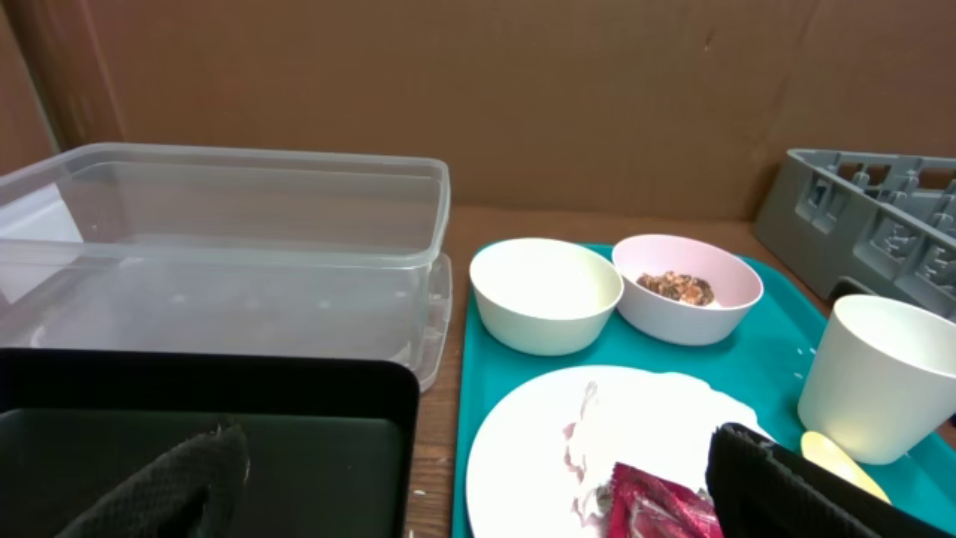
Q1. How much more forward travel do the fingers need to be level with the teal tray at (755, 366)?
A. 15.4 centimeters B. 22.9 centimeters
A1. B.

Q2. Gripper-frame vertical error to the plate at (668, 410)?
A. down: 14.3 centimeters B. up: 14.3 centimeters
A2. A.

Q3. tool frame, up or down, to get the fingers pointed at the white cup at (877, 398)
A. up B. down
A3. B.

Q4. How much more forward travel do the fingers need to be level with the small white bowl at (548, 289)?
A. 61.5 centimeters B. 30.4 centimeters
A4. B.

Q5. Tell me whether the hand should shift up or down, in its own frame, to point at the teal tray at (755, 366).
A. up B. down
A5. B.

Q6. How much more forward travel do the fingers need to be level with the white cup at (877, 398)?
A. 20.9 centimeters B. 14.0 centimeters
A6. B.

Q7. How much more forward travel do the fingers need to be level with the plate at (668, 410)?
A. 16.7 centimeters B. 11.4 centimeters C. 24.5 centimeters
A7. A.

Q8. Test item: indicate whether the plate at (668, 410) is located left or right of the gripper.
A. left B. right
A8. B.

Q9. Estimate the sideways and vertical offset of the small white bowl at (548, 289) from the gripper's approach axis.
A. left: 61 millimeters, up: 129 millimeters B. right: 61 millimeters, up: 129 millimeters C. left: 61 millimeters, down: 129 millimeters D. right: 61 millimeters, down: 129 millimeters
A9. D.

